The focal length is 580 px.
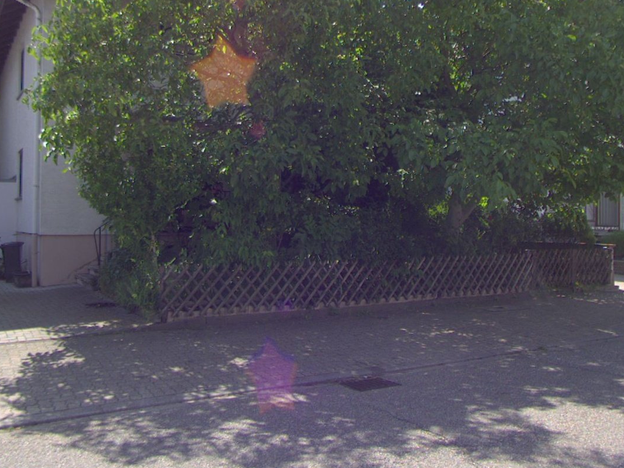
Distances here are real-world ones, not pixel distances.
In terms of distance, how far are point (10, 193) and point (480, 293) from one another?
12.8 meters

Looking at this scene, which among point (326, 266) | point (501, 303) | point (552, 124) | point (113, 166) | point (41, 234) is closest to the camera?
point (113, 166)

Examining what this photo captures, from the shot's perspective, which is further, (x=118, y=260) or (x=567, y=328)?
(x=118, y=260)

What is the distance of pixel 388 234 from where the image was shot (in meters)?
10.3

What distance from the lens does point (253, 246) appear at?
897cm

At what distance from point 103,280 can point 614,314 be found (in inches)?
346

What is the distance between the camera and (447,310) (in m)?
9.84

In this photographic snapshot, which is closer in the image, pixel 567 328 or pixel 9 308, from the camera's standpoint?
pixel 9 308

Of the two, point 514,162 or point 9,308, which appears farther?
point 514,162

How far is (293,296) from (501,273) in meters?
5.07

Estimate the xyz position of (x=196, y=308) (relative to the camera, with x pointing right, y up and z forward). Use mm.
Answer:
(-1723, -1054, 8512)

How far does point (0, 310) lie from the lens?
26.8 feet

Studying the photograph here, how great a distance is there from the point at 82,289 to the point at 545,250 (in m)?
9.70

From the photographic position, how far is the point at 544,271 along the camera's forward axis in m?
13.2

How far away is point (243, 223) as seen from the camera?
8.96 metres

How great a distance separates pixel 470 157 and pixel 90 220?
8.28 meters

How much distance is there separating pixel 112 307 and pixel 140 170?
2083 millimetres

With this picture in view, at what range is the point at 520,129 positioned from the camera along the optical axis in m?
8.99

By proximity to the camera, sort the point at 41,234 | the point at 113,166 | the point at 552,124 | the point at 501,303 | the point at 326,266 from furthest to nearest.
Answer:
the point at 41,234
the point at 501,303
the point at 326,266
the point at 552,124
the point at 113,166

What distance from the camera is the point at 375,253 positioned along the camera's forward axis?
34.1ft

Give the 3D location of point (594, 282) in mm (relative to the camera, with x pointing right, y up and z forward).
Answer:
(6522, -1071, 14022)

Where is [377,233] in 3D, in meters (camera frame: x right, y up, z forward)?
(1.12, 0.01, 10.25)

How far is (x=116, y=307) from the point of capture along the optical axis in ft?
28.1
